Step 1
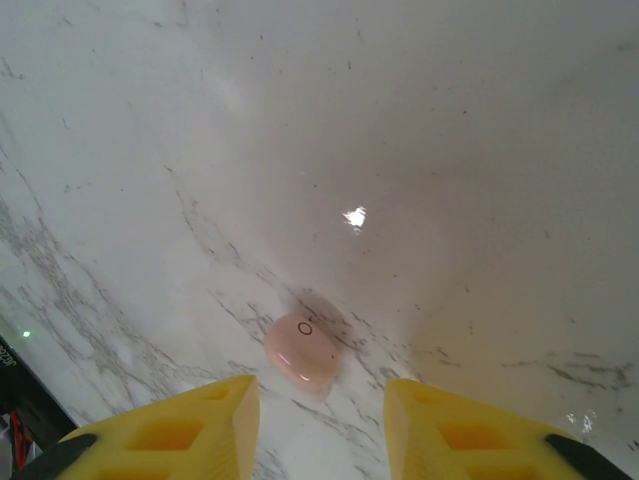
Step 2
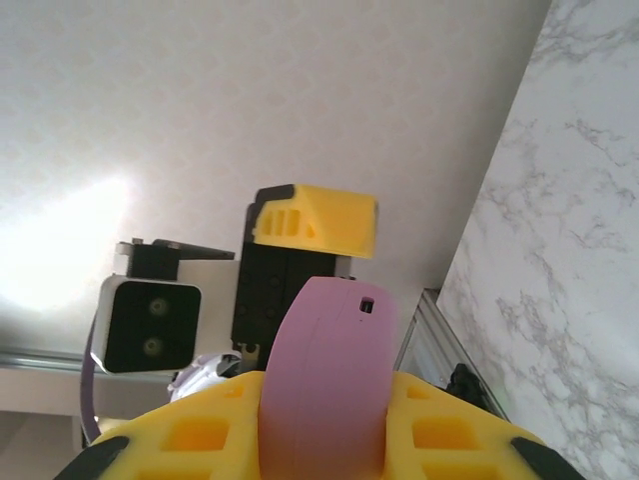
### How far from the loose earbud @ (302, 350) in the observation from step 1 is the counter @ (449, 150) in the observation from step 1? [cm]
6.0 cm

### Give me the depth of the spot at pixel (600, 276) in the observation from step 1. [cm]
6.8 cm

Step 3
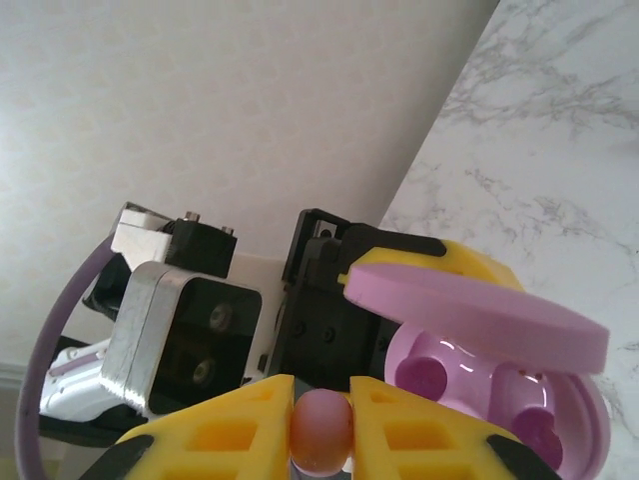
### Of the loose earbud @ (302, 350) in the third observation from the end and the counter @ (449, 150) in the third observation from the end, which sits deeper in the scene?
The loose earbud

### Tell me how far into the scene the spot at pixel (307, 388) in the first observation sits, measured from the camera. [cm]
10.5 cm

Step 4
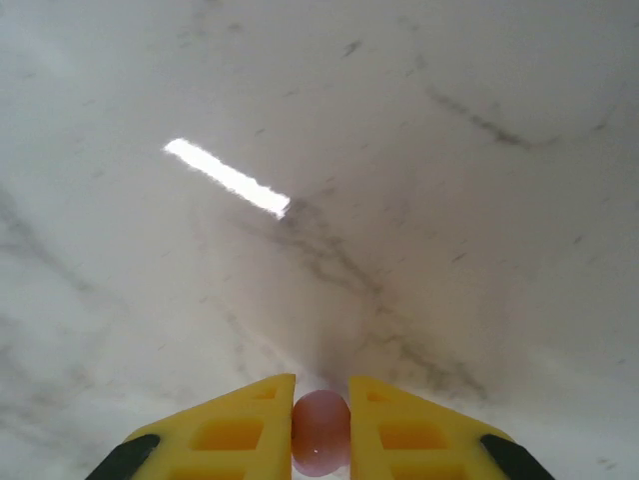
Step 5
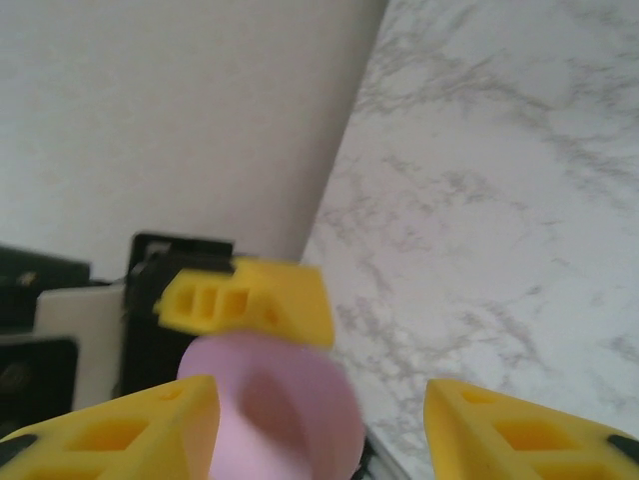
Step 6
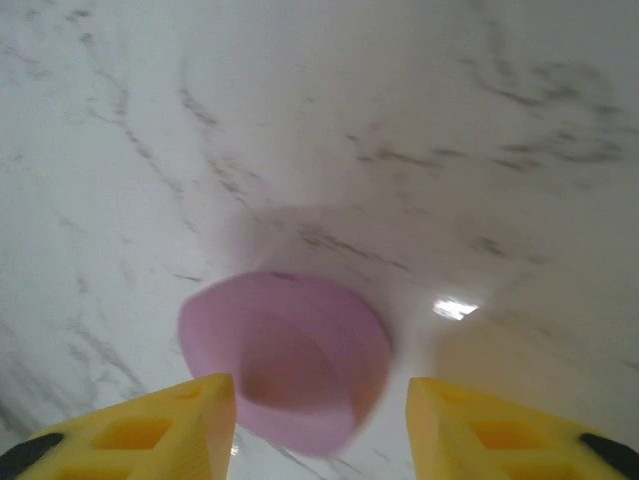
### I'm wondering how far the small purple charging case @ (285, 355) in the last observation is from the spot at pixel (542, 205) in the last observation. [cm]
5.9 cm

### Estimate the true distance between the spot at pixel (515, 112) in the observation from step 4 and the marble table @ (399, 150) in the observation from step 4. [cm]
1.8 cm

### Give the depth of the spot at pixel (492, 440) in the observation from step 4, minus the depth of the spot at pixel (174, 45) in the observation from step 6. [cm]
-4.4 cm

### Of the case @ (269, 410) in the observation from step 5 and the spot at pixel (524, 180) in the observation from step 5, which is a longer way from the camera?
The spot at pixel (524, 180) in the observation from step 5

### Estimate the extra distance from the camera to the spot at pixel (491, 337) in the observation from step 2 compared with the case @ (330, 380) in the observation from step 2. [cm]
51.8 cm

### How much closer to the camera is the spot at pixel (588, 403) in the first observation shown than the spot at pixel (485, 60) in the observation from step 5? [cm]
43.8 cm

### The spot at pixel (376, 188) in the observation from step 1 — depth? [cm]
8.4 cm

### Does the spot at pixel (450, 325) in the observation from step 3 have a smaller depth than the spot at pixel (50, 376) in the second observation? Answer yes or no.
Yes

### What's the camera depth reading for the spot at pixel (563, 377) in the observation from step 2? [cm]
45.1 cm

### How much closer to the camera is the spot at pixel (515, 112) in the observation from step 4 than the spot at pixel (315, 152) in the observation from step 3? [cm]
67.7 cm

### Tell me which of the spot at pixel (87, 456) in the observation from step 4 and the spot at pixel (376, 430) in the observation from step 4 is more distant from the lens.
The spot at pixel (87, 456) in the observation from step 4

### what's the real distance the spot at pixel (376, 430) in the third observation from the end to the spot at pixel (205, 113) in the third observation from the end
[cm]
6.4 cm

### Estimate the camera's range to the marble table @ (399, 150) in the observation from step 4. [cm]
6.7 cm

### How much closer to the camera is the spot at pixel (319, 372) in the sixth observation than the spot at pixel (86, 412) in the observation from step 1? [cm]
16.3 cm

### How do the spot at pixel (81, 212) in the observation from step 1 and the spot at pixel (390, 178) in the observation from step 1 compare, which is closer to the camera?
The spot at pixel (390, 178) in the observation from step 1

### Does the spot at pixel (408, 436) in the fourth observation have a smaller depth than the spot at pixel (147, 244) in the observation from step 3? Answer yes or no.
Yes

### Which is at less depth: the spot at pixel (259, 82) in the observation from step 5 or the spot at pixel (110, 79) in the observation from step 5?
The spot at pixel (110, 79) in the observation from step 5

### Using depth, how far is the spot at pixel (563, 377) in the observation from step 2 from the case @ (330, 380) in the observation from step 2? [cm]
48.7 cm

